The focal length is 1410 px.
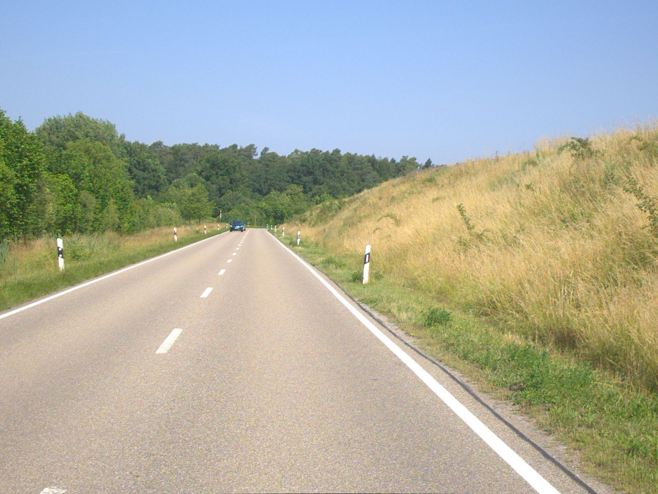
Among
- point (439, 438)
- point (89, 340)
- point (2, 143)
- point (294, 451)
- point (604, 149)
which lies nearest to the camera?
point (294, 451)

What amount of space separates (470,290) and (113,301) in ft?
23.4

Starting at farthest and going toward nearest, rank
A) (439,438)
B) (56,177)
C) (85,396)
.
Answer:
1. (56,177)
2. (85,396)
3. (439,438)

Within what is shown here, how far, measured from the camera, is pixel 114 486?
8.15m

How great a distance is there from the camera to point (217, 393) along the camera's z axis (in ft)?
40.8

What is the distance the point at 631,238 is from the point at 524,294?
2271 mm

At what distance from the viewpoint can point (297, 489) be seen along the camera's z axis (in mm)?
8057

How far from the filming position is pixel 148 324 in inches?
795

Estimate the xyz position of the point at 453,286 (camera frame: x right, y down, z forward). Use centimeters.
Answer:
(266, 85, 3012)

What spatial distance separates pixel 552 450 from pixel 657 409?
1714mm

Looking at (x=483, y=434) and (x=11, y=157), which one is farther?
(x=11, y=157)

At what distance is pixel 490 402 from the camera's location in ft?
40.0

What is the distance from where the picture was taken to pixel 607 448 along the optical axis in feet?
31.7

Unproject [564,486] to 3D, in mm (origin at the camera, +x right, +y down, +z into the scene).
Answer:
(1402, 1415, 8386)

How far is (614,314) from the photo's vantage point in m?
16.7

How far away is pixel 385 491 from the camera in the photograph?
26.5ft

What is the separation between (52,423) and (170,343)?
6902 mm

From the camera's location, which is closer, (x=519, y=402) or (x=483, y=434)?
(x=483, y=434)

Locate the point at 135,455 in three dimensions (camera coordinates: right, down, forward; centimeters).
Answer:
(-126, 135, 922)

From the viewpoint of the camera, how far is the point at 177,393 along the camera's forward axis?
492 inches

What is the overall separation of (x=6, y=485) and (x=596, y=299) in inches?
411

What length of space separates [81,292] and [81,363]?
1311cm

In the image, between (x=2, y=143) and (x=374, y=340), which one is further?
(x=2, y=143)
